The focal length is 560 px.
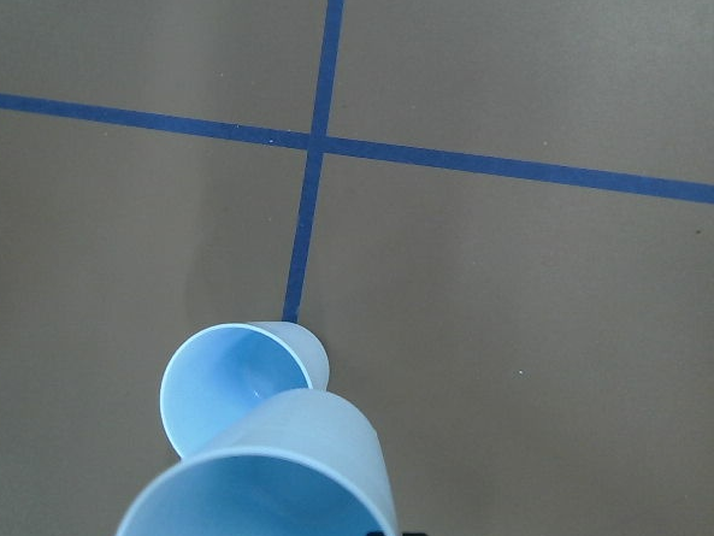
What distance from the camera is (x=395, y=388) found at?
333 mm

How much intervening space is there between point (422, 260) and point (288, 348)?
0.346ft

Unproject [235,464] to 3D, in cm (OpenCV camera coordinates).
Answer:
(-4.4, 7.2, 20.3)

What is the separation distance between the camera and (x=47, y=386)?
37.2cm

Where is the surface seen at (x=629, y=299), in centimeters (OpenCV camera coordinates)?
(15.1, 1.7, 31.0)

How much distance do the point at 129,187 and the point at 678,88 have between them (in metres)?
0.329

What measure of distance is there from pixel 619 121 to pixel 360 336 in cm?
19.0

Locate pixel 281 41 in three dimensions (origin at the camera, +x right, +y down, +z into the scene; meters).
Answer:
(-0.046, -0.138, 0.336)

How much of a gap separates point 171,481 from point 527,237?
23.0cm

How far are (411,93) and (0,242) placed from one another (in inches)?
11.48

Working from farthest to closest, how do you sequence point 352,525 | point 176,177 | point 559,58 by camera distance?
point 176,177 > point 559,58 > point 352,525

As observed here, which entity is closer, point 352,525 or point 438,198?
point 352,525

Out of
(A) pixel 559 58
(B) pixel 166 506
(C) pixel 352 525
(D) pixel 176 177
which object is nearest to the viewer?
(B) pixel 166 506

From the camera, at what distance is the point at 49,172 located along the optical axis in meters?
0.365

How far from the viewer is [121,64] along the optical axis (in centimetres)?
35.4

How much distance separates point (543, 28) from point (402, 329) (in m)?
0.189

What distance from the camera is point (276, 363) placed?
0.339 metres

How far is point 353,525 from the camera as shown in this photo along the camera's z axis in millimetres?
204

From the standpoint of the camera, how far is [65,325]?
36.8 cm

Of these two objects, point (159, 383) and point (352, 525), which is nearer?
point (352, 525)

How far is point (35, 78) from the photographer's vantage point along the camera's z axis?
0.365 m

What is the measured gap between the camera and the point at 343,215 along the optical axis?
33.4cm
